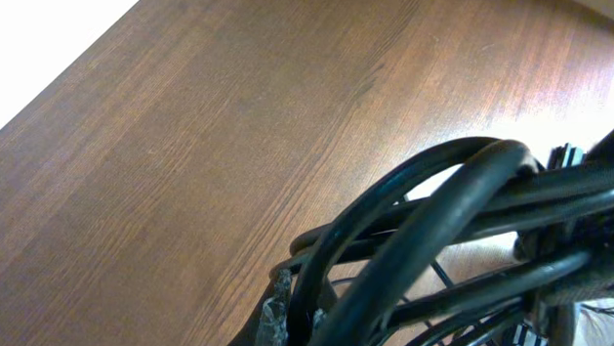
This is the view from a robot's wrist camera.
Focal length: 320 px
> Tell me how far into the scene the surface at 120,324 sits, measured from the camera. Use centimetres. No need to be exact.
38 cm, roughly.
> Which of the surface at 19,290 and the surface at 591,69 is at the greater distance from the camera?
I think the surface at 591,69.
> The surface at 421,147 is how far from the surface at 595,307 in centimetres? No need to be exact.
My estimate is 33 cm.
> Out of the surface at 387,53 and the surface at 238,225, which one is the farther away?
Looks like the surface at 387,53.
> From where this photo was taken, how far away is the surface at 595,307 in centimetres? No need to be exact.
Close to 44 cm.
